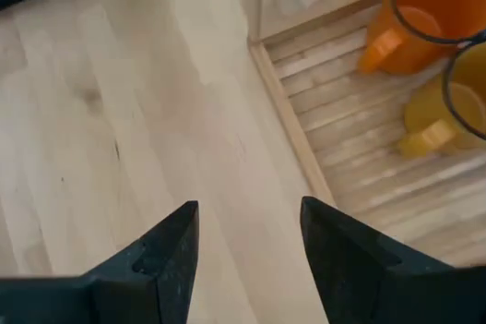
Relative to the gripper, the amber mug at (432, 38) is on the right.
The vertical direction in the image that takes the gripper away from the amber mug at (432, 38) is down.
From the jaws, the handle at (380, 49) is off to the right as seen in the photo.
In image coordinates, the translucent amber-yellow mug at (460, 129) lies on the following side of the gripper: right.
